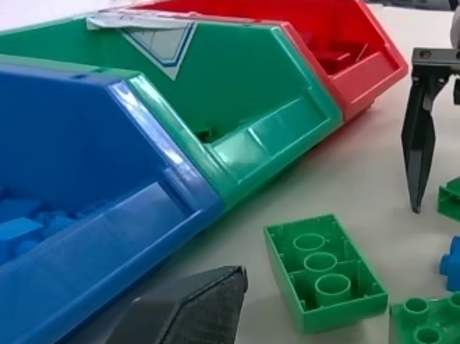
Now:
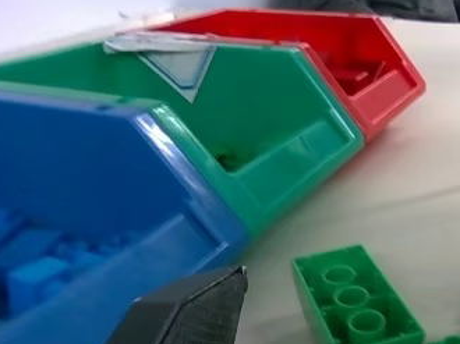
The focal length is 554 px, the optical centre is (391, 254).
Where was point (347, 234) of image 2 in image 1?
[320, 205]
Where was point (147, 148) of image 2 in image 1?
[121, 116]
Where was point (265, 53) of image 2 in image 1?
[245, 30]
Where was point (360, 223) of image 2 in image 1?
[333, 195]
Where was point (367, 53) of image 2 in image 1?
[350, 35]
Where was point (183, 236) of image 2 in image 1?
[156, 201]
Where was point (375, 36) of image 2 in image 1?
[358, 19]
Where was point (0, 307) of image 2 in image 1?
out of view
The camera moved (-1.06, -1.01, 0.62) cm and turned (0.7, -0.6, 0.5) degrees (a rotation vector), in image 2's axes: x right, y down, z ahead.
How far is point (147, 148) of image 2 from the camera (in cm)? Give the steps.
Same point in image 1: (121, 116)
Lens distortion: small
Without the rotation = (121, 116) rotated by (-0.7, 0.6, -0.5) degrees = (128, 126)
Parallax in y = 126 - 148 = -22 px
Pixels from centre = 126 - 254 = -128 px
Depth = (focal length * move down - pixels from centre * move ahead) / parallax = (554 * (-1.01) - (-128) * 0.62) / (-22) = (-559.54 - (-79.36)) / (-22) = -480.18 / (-22) = 21.8 cm
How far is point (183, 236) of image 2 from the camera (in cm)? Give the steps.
Same point in image 1: (156, 201)
Lens distortion: small
Without the rotation = (156, 201) rotated by (-0.7, 0.6, -0.5) degrees = (163, 210)
Parallax in y = 210 - 236 = -26 px
Pixels from centre = 210 - 254 = -44 px
Depth = (focal length * move down - pixels from centre * move ahead) / parallax = (554 * (-1.01) - (-44) * 0.62) / (-26) = (-559.54 - (-27.28)) / (-26) = -532.26 / (-26) = 20.5 cm
